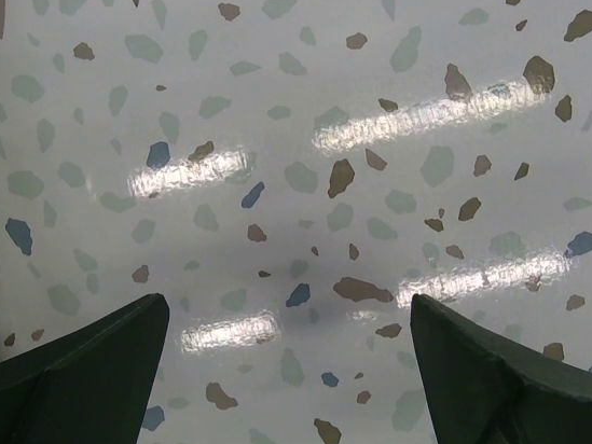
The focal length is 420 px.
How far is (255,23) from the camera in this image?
0.214 meters

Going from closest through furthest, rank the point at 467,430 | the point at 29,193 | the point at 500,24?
1. the point at 467,430
2. the point at 500,24
3. the point at 29,193

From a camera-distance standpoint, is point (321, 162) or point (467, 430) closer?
point (467, 430)

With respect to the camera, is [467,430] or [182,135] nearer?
[467,430]

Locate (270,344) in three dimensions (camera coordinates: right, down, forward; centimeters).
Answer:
(-1.4, 6.6, 22.5)

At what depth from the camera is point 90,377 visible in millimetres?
96

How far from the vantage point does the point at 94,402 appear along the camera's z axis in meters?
0.097

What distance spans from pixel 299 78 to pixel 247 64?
0.089ft

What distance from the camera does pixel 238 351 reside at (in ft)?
0.745

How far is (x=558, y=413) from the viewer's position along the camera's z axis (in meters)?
0.060

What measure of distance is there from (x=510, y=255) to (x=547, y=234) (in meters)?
0.021

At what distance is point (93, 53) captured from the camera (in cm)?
22.1

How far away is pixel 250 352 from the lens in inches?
8.92

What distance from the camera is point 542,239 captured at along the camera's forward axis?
0.210 metres

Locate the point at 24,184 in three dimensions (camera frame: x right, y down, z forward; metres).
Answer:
(-0.146, -0.020, 0.229)

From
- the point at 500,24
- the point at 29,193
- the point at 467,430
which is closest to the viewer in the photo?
the point at 467,430

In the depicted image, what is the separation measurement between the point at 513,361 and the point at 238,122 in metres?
0.173

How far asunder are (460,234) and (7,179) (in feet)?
0.797

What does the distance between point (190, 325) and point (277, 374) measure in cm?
5.4

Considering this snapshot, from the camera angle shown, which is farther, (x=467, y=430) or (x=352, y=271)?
(x=352, y=271)

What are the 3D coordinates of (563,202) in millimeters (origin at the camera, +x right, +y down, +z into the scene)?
(136, -10, 208)

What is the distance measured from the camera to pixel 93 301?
0.231 m

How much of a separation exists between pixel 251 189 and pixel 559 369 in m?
0.166
